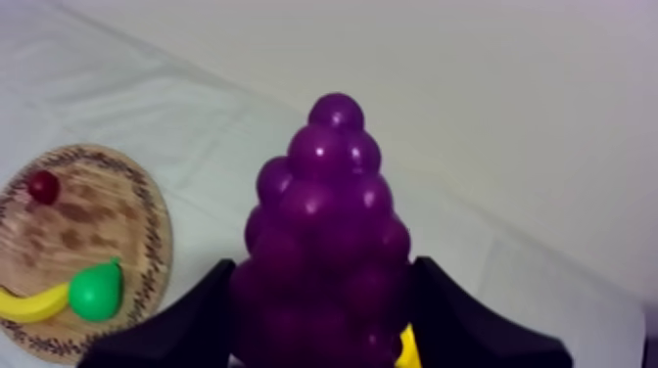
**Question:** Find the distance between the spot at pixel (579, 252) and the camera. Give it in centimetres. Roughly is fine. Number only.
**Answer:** 53

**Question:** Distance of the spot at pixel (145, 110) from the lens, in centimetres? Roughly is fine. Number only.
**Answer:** 52

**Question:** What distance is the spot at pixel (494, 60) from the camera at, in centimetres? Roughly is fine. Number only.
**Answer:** 40

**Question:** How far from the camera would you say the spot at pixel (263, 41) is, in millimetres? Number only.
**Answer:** 525

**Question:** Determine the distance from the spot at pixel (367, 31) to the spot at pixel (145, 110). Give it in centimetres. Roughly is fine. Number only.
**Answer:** 35

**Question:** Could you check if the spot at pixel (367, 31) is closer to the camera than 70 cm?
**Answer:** Yes.

